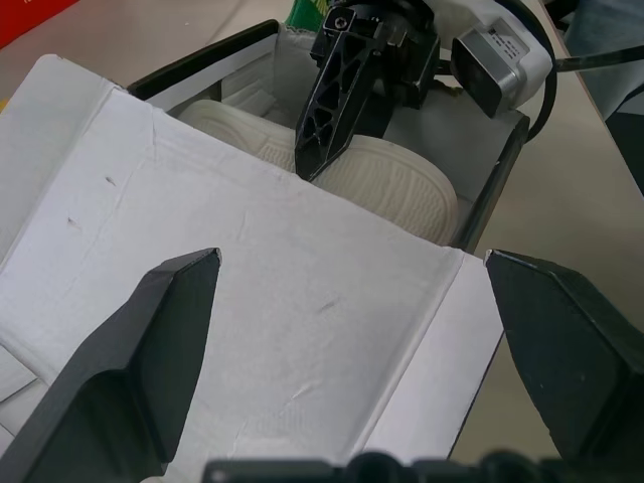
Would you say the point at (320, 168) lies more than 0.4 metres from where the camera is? no
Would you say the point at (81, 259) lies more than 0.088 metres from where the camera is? yes
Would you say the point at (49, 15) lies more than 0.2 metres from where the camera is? yes
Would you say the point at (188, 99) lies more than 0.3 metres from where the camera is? no
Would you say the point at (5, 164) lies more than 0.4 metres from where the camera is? no
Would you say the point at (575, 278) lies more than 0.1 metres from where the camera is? no
